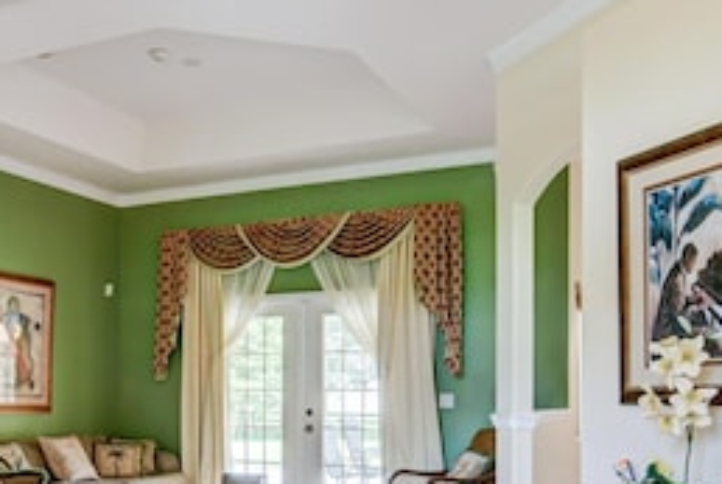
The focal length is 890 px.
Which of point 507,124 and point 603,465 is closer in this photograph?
point 603,465

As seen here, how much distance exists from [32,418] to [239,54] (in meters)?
3.45

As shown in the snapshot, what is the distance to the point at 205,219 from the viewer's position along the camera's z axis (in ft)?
27.1

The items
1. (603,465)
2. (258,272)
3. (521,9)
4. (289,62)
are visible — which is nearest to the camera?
(603,465)

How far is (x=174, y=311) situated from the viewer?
8.09m

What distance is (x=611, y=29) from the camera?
12.3 ft

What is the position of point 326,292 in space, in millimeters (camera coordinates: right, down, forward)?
(-322, 446, 7698)

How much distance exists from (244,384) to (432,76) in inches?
137

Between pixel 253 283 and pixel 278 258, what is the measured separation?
0.35 m

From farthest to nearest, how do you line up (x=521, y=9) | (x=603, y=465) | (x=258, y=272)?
(x=258, y=272), (x=521, y=9), (x=603, y=465)

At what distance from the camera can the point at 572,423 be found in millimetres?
6989

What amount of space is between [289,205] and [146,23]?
11.0ft

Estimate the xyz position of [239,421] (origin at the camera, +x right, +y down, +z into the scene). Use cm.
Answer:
(-111, 162, 788)

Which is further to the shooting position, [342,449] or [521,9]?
[342,449]

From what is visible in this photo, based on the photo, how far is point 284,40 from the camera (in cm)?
506

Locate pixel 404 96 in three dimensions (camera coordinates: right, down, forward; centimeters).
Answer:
(25, -91, 609)

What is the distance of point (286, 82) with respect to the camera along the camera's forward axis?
694cm

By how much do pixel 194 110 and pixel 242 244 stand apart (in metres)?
1.22

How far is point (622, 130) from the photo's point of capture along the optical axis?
3.65 metres

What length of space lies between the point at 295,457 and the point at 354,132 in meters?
2.80

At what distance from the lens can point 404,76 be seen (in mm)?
5690

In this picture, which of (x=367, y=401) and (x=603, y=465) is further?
(x=367, y=401)

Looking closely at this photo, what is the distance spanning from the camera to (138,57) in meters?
6.32
